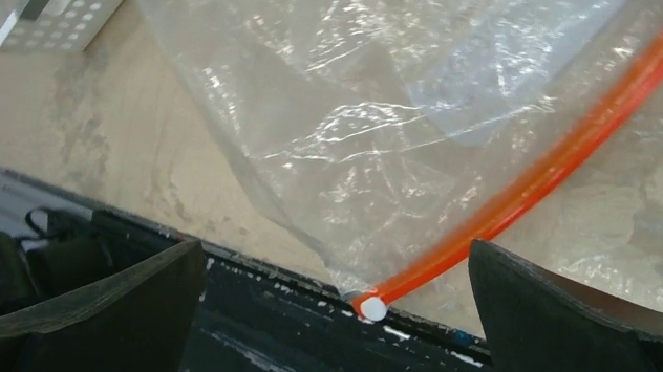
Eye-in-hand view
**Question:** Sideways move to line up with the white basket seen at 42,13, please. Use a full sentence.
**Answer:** I need to move sideways to line up with the white basket seen at 42,13, and the move is 9.4 inches to the left.

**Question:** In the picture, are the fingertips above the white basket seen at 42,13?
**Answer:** No.

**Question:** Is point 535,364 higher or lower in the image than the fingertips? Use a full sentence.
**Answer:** Point 535,364 is lower in the image.

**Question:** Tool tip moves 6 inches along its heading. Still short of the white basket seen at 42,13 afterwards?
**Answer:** Yes.

